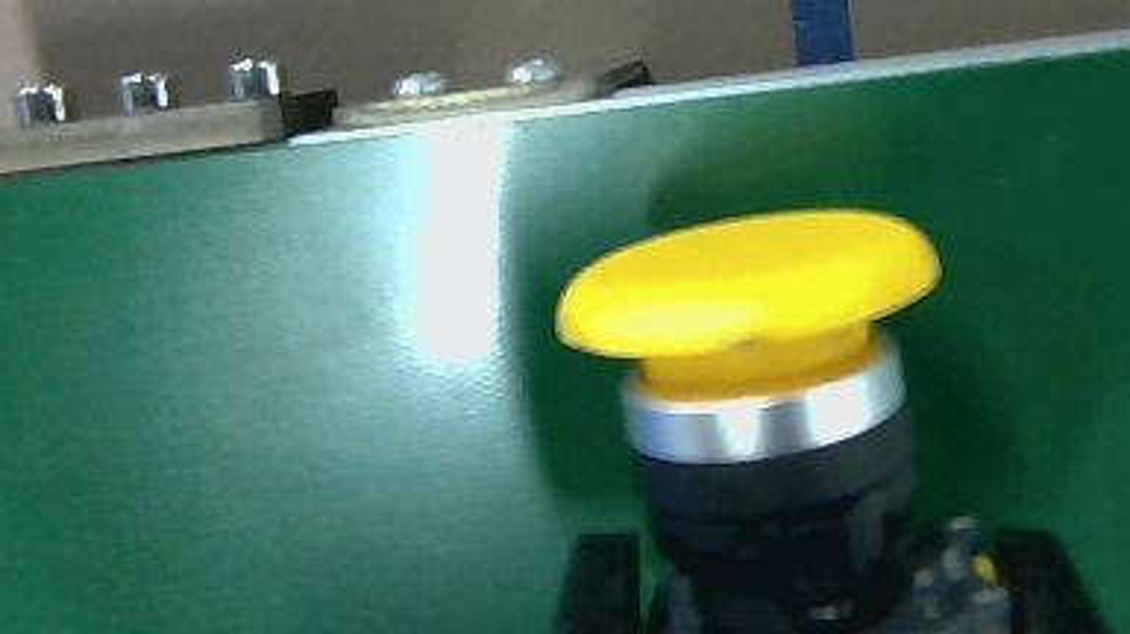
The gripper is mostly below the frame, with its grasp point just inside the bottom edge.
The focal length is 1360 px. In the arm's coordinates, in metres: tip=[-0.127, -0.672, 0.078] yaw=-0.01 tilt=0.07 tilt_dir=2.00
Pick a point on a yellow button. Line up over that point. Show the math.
Yellow button: pixel (752, 306)
Going straight down, the gripper lands at: (835, 611)
Gap right in the image ≈ -0.008 m
Gap up in the image ≈ 0.041 m
Image right, in the arm's axes = (cos(yaw), sin(yaw)) = (cos(-0.01), sin(-0.01)) = (1.000, -0.010)
Image up, in the arm's axes = (-sin(yaw), cos(yaw)) = (0.010, 1.000)
Move = gap right × image right + gap up × image up = -0.008 × (1.000, -0.010) + 0.041 × (0.010, 1.000) = (-0.008, 0.041) m
Target = tip + move = (-0.127, -0.672) + (-0.008, 0.041) = (-0.135, -0.631) m
Distance to move = √((-0.008)² + 0.041²) = 0.042 m
Lined up before moving (within 0.02 m)? 0.042 ≥ 0.02, so no
